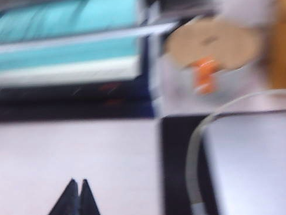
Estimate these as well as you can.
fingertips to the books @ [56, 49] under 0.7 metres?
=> Yes.
